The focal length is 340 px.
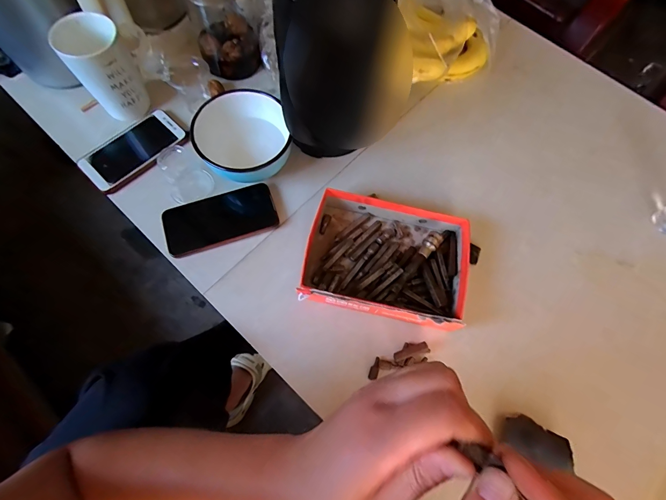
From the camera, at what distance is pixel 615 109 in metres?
0.646

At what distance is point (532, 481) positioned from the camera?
0.146 metres

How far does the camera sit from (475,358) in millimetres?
451

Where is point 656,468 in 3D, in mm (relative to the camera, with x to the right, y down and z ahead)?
(389, 262, 409)

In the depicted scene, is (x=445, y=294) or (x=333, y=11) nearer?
(x=333, y=11)

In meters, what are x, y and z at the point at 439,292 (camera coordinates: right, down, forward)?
(0.142, 0.057, 0.453)

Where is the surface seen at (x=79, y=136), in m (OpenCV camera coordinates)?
(-0.455, -0.203, 0.613)

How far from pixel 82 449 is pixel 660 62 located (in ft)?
6.157

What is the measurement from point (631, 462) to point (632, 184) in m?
0.439

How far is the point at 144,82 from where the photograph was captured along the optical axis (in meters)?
0.541

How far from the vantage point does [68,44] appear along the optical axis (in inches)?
17.46

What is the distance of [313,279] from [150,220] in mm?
245

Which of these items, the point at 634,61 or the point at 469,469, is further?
the point at 634,61

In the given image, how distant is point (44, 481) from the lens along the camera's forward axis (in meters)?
0.244

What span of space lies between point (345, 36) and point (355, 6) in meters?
0.031

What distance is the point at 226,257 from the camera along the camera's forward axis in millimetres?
481

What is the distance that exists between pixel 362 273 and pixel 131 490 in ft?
1.062

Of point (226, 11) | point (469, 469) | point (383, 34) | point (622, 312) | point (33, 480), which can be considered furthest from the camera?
point (226, 11)

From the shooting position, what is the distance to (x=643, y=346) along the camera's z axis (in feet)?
1.518

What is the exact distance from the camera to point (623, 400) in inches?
17.17

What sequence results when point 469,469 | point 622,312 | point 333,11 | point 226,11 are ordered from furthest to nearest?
point 226,11 → point 622,312 → point 333,11 → point 469,469

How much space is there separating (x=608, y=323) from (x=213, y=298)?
54.4 cm

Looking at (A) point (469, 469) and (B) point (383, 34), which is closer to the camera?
(A) point (469, 469)
